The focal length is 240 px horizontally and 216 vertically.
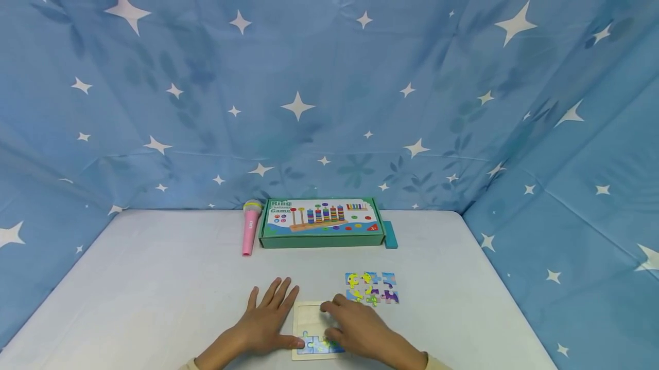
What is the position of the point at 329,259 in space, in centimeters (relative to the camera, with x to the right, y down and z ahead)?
(1.0, 20.9, 60.9)

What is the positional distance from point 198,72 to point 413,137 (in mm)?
456

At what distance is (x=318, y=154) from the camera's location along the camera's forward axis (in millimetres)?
586

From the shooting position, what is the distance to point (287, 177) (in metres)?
0.64

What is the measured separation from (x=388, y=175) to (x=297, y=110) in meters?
0.32

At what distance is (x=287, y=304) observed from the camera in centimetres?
50.5

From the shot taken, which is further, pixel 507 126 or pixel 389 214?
pixel 389 214

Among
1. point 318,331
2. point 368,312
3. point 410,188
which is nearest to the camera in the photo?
point 368,312

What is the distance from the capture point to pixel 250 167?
1.945ft

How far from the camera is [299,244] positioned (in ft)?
1.98

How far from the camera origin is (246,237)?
0.62 metres

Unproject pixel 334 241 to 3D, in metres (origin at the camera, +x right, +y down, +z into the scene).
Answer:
(0.024, 0.159, 0.615)

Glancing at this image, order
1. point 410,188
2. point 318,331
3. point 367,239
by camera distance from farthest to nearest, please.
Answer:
point 410,188 → point 367,239 → point 318,331

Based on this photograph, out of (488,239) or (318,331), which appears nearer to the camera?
(318,331)

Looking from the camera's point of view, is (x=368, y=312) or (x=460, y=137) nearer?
(x=368, y=312)

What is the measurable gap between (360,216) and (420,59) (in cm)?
41.6

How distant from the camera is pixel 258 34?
0.38 m

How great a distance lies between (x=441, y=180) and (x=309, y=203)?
36.8 cm

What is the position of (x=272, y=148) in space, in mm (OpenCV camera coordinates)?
(-123, -95, 557)

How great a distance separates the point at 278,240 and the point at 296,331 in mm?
216

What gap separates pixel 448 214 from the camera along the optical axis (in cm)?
73.4

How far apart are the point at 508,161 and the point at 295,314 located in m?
0.65

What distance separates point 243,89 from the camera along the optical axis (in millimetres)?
446
